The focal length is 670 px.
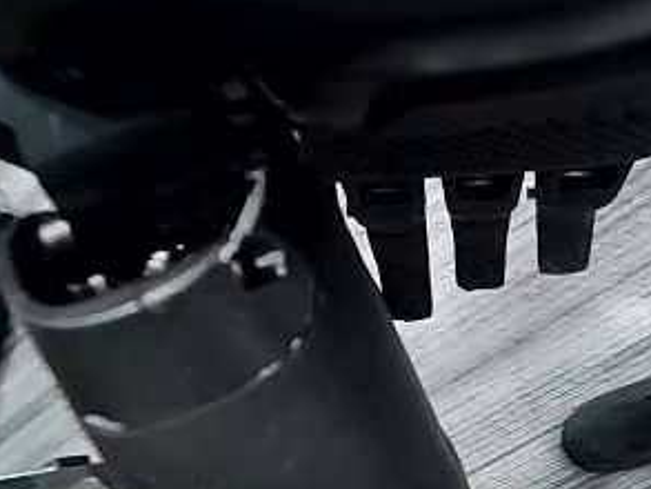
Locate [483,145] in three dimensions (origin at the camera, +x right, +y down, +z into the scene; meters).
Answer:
(0.016, -0.010, 0.067)

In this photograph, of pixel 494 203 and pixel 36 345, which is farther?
pixel 494 203

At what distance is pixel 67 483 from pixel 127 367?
442mm

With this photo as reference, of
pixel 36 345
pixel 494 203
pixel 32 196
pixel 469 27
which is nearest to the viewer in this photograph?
pixel 469 27

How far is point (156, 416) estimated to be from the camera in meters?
0.07

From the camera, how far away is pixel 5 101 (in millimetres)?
68

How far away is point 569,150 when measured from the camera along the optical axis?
69 mm

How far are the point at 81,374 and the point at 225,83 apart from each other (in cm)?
3.2

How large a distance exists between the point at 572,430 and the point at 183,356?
0.57 meters

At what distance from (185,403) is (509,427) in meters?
0.58

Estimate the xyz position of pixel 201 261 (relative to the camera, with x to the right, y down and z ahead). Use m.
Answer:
(-0.012, 0.002, 0.065)

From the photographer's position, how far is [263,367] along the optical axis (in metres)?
0.07

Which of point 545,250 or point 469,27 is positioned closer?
point 469,27

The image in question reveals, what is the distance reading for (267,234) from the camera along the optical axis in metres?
0.07

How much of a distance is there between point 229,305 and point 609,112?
40 mm

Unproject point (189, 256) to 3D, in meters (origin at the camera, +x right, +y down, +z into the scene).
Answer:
(-0.013, 0.001, 0.067)

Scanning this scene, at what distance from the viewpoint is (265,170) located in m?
0.07

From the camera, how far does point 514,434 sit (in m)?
0.59

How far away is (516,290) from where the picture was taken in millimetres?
618

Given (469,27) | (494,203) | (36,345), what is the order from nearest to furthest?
(469,27), (36,345), (494,203)

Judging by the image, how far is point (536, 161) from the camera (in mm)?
71

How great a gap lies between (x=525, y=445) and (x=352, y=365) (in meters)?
0.57

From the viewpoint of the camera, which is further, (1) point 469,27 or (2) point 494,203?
(2) point 494,203
